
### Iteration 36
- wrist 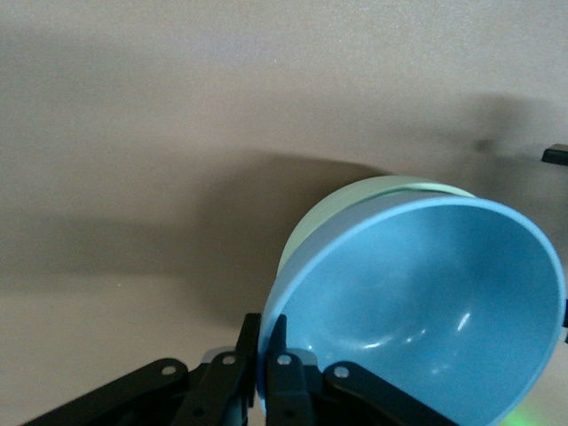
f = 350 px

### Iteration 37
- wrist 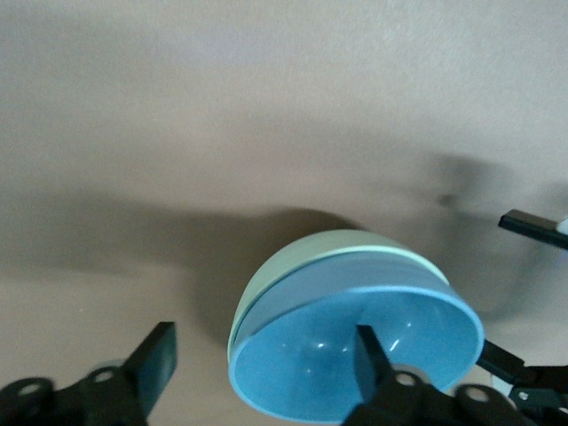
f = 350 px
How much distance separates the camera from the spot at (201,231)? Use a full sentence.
The photo places the spot at (201,231) at a depth of 207 mm.
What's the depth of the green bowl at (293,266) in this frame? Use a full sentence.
The distance between the lens and the green bowl at (293,266) is 163 mm.
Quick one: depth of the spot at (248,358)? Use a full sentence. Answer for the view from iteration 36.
Looking through the camera, the spot at (248,358) is about 125 mm away.
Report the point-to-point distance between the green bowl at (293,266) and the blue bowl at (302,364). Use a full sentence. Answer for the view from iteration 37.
As the crow flies, the green bowl at (293,266) to the blue bowl at (302,364) is 92 mm.
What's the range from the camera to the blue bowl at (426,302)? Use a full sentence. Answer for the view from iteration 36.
Relative to the camera, the blue bowl at (426,302) sits at a depth of 188 mm.
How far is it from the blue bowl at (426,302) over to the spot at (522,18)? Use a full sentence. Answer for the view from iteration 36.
As the crow flies, the blue bowl at (426,302) to the spot at (522,18) is 160 mm.
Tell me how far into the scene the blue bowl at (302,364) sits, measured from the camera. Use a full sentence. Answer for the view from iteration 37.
Measured from the camera, the blue bowl at (302,364) is 221 mm away.
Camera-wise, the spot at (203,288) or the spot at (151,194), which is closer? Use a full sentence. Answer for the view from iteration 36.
In the depth comparison of the spot at (203,288) and the spot at (151,194), the closer one is the spot at (151,194).
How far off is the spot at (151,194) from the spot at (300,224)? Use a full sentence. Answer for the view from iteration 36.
The spot at (300,224) and the spot at (151,194) are 86 mm apart.
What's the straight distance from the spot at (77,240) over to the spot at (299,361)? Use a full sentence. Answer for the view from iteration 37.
A string stretched from the spot at (77,240) to the spot at (299,361) would measure 154 mm.
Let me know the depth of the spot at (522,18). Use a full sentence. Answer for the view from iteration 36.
Looking through the camera, the spot at (522,18) is about 182 mm away.
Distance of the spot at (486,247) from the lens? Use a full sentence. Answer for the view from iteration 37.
Relative to the camera, the spot at (486,247) sits at a depth of 249 mm.
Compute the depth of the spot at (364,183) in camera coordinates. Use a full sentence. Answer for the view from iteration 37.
The photo places the spot at (364,183) at a depth of 209 mm.
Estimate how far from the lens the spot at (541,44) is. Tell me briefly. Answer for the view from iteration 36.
The spot at (541,44) sits 190 mm from the camera.
